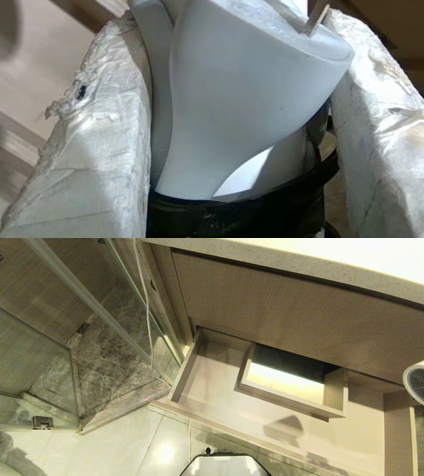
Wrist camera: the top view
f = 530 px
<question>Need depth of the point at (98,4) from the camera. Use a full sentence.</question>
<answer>Relative to the camera, the point at (98,4) sits at a depth of 53.3 centimetres.</answer>
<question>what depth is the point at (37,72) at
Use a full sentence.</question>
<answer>Measured from the camera, the point at (37,72) is 61.6 centimetres away.</answer>
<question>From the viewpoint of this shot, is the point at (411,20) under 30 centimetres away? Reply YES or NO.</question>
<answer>NO</answer>
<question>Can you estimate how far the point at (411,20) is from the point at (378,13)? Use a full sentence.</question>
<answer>The point at (378,13) and the point at (411,20) are 3.7 centimetres apart.</answer>
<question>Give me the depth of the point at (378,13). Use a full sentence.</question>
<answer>Judging by eye, the point at (378,13) is 57.7 centimetres from the camera.</answer>
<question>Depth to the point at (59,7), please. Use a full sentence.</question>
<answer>From where the picture was taken, the point at (59,7) is about 61.0 centimetres away.</answer>
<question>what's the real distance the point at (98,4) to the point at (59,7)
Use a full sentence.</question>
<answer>The direct distance between the point at (98,4) and the point at (59,7) works out to 10.0 centimetres.</answer>
